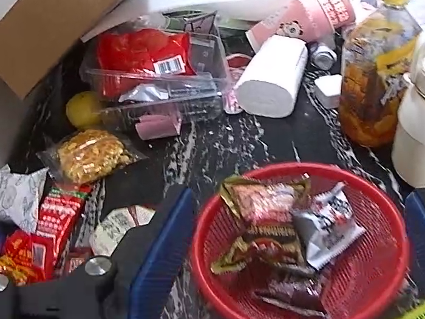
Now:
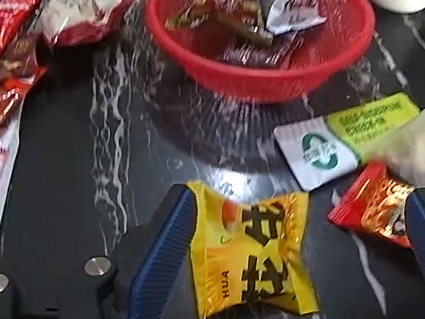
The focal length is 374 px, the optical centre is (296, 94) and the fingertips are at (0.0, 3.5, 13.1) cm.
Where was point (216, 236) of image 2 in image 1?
out of view
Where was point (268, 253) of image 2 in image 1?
out of view
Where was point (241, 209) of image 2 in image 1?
out of view
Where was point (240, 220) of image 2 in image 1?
out of view
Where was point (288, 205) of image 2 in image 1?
out of view
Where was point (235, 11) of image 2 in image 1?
[275, 254]
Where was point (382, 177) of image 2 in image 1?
out of view
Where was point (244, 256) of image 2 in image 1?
out of view
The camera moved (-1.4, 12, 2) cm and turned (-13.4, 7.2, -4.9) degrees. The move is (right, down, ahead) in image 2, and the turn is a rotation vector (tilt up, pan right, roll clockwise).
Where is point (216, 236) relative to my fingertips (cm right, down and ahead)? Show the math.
Same point in image 1: out of view, so can't triangulate
Estimated depth ≈ 18.5 cm
Right of the camera ≈ -4.3 cm
Down from the camera ≈ 7.5 cm
Offset = (right, down, depth) - fingertips = (-4.3, 7.5, 18.5) - (0.0, 3.5, 13.1) = (-4.3, 4.0, 5.4) cm
Would closing now pinch that exact spot? no
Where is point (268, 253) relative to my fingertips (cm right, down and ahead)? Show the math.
Same point in image 1: out of view, so can't triangulate
Estimated depth ≈ 17.7 cm
Right of the camera ≈ -1.4 cm
Down from the camera ≈ 8.0 cm
Offset = (right, down, depth) - fingertips = (-1.4, 8.0, 17.7) - (0.0, 3.5, 13.1) = (-1.4, 4.5, 4.6) cm
Would closing now pinch that exact spot? no
